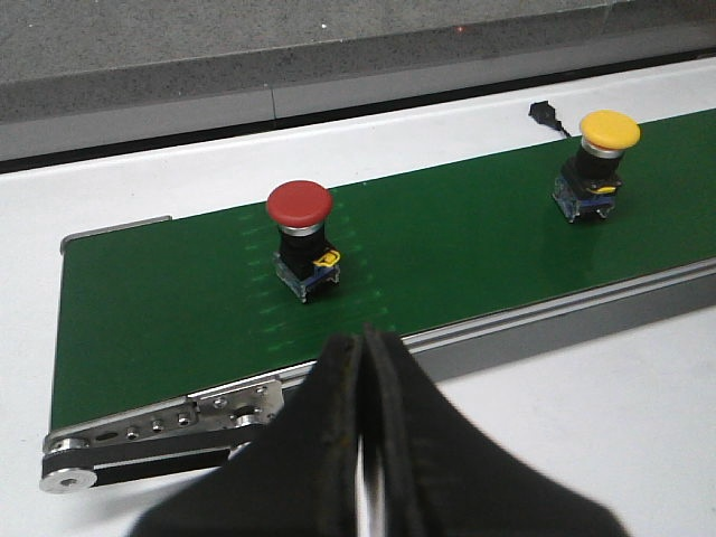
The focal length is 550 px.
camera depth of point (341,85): 59 cm.
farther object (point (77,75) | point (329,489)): Point (77,75).
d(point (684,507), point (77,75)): 57 cm.
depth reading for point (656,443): 36 cm.
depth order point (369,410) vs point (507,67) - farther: Point (507,67).
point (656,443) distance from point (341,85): 43 cm.
